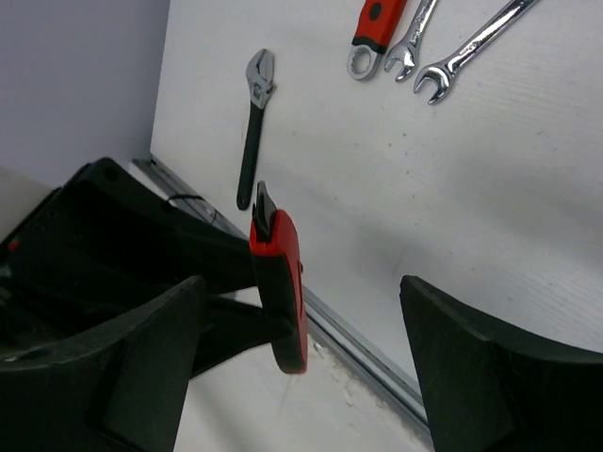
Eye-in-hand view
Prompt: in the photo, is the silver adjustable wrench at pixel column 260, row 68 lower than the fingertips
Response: no

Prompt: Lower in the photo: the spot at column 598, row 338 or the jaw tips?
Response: the spot at column 598, row 338

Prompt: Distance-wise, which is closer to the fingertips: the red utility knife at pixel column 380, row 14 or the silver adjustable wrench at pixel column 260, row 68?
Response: red utility knife

